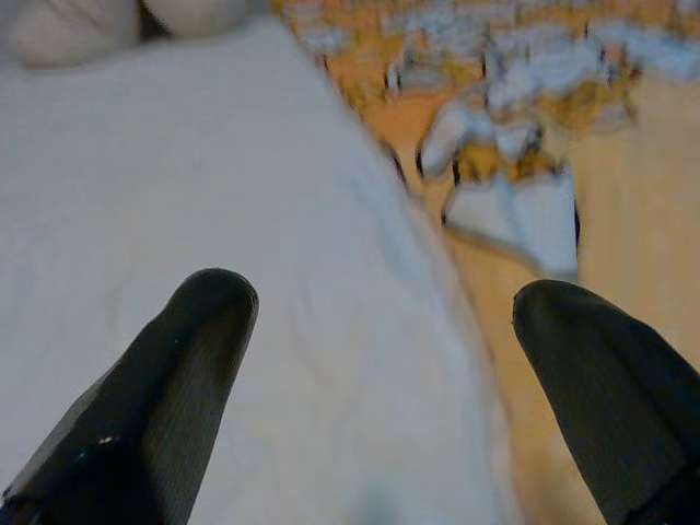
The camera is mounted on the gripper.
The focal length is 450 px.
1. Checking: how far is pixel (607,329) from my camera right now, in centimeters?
about 7.5 cm
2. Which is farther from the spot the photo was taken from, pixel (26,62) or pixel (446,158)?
pixel (26,62)
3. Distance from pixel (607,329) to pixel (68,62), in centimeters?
about 104.7 cm
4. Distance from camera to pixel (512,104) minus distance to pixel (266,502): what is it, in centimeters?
about 26.6 cm
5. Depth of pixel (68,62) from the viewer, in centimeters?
about 84.7 cm
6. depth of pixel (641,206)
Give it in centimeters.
about 32.2 cm
